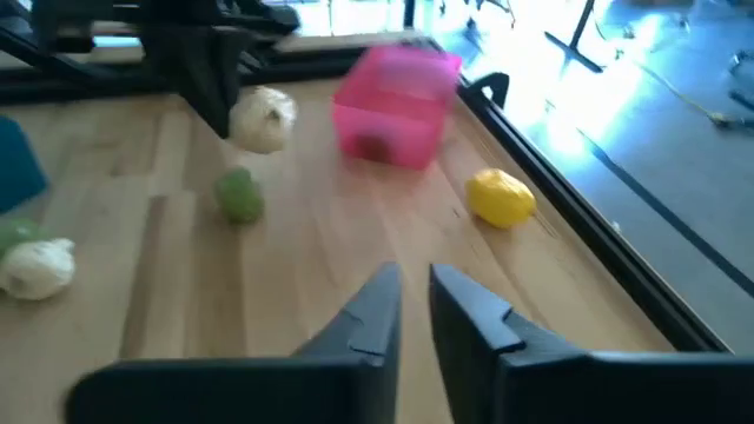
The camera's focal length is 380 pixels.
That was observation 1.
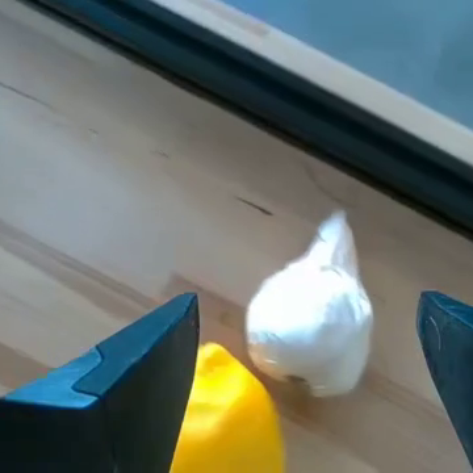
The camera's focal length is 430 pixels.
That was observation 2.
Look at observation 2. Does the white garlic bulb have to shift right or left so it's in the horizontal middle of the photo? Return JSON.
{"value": "left"}

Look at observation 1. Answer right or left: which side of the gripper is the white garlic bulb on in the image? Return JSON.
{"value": "left"}

